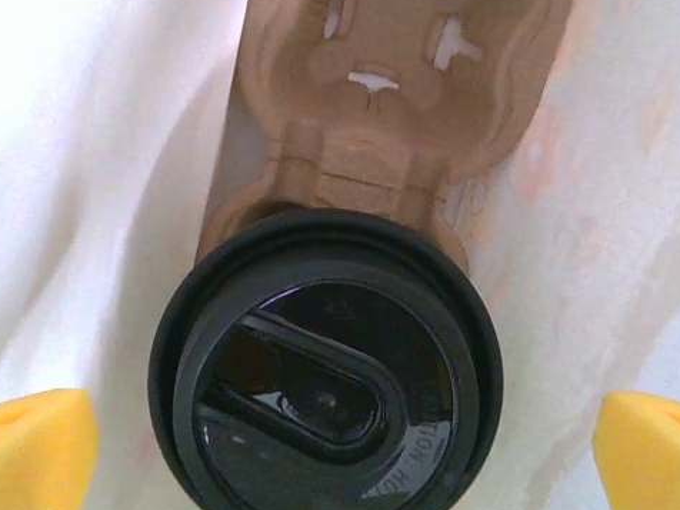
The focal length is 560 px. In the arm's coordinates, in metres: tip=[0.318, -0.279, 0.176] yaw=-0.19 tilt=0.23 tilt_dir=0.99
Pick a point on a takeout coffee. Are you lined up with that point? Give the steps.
Takeout coffee: at (322, 379)
Where the gripper would land: (331, 318)
Offset right in the image ≈ -0.003 m
Offset up in the image ≈ -0.016 m
Image right, in the arm's axes = (cos(yaw), sin(yaw)) = (cos(-0.19), sin(-0.19)) = (0.982, -0.189)
Image up, in the arm's axes = (-sin(yaw), cos(yaw)) = (0.189, 0.982)
Move = offset right × image right + offset up × image up = -0.003 × (0.982, -0.189) + (-0.016) × (0.189, 0.982) = (-0.006, -0.015) m
Goal = tip + move = (0.318, -0.279) + (-0.006, -0.015) = (0.312, -0.294) m
Length of the move = √((-0.006)² + (-0.015)²) = 0.016 m
Lined up (within 0.02 m)? 0.016 < 0.02, so yes
